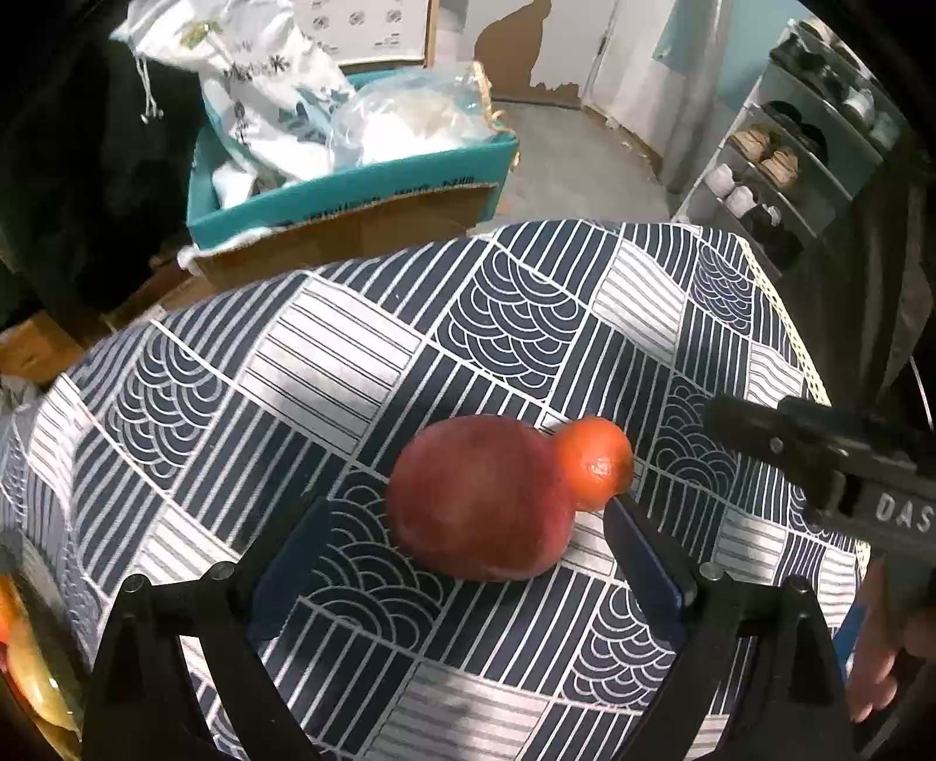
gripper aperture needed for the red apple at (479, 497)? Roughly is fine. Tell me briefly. About 64 mm.
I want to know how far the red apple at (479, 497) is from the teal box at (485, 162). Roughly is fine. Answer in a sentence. It's about 355 mm.
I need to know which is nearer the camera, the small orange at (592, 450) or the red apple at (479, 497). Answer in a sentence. The red apple is closer to the camera.
